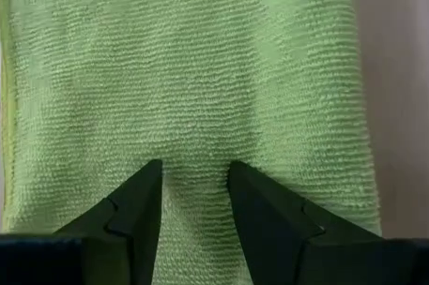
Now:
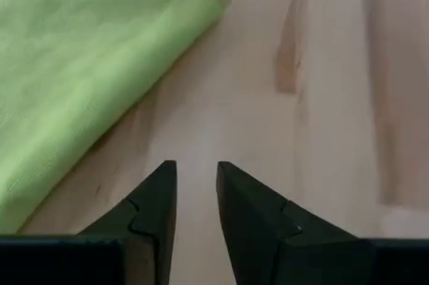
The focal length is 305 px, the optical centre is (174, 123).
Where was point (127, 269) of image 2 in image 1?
on the gripper
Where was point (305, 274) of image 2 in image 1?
on the gripper
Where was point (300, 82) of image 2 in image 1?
out of view
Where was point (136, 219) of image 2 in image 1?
on the gripper
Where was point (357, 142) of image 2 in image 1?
out of view
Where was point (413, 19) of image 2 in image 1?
out of view
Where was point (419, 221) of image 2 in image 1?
out of view
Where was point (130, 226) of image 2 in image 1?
on the gripper
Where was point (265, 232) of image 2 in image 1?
on the gripper
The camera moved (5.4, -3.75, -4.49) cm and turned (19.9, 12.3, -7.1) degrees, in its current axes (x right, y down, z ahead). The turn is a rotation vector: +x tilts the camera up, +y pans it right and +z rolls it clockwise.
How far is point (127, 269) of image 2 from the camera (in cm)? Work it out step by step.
Match in image 1: it moves with the camera, so can't triangulate
Depth by eye ≈ 3.5 cm
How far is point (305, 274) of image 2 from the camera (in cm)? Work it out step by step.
Match in image 1: it moves with the camera, so can't triangulate
Depth by eye ≈ 5.0 cm
